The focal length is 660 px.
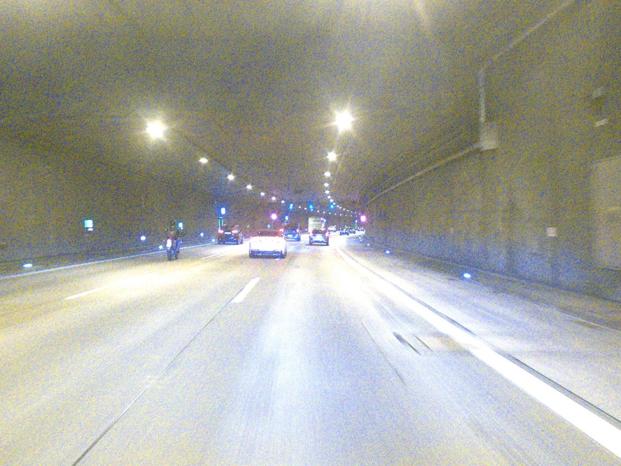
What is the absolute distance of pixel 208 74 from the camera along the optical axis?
21330 mm

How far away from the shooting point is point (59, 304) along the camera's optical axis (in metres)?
12.8

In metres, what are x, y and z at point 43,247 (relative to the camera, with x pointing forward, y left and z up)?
(25.74, 10.33, -0.54)

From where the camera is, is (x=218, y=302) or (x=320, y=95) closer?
(x=218, y=302)

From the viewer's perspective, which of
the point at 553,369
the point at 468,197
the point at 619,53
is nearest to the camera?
the point at 553,369

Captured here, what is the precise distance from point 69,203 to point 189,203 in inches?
1073

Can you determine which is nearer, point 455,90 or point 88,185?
point 455,90

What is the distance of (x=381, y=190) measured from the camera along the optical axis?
174 ft

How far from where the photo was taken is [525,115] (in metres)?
17.6

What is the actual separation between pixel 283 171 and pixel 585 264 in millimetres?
30892

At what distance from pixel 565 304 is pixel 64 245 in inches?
845

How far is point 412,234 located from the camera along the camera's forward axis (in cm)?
3732

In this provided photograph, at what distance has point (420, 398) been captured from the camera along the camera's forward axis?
6039mm

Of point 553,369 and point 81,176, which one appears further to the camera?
point 81,176

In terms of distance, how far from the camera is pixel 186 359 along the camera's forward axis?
775cm

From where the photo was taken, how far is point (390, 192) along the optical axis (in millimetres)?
47787

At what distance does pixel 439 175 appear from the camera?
29252mm

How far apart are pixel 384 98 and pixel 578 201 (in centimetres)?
851

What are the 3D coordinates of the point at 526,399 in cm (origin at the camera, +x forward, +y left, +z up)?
(604, -197, -145)

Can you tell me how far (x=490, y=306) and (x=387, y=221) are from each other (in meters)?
37.8

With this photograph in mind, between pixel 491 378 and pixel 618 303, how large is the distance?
22.9 feet

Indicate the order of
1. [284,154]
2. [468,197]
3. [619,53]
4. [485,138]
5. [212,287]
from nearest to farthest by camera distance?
1. [619,53]
2. [212,287]
3. [485,138]
4. [468,197]
5. [284,154]

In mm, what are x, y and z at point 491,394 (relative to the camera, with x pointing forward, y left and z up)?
(6149, -1681, -1426)
